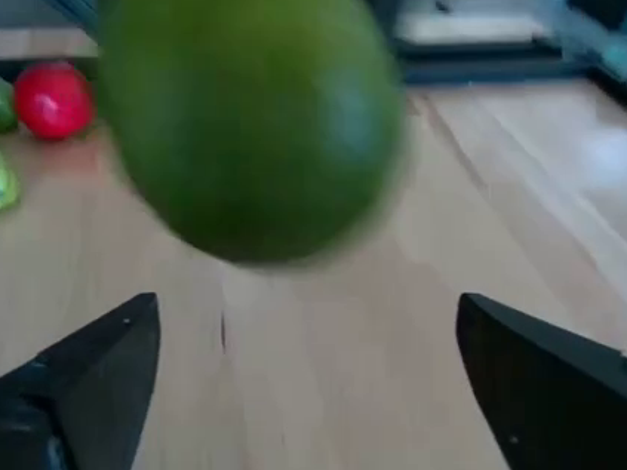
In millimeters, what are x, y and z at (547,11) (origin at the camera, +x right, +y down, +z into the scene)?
(1496, -1442, 3277)

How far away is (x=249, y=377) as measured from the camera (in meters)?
0.289

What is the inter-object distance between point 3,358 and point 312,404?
0.190 metres

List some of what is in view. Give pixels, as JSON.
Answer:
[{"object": "lime", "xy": [251, 116]}]

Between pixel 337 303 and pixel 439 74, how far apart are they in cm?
35.9

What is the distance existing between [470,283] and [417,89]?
29.1 cm

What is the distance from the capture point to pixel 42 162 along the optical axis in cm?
40.6

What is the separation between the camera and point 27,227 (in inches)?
13.80

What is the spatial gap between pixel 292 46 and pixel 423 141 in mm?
454

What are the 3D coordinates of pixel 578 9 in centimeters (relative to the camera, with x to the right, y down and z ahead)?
(170.9, -146.2, 332.2)

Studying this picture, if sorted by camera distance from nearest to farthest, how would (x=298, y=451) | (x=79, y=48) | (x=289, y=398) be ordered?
(x=298, y=451) < (x=289, y=398) < (x=79, y=48)

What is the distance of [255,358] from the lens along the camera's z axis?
0.979ft

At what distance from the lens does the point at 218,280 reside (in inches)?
13.30

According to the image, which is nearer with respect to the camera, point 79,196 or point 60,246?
point 60,246

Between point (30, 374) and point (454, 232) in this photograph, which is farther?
point (454, 232)

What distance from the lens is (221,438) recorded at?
0.853ft

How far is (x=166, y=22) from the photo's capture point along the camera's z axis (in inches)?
2.38

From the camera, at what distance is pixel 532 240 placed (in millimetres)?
408
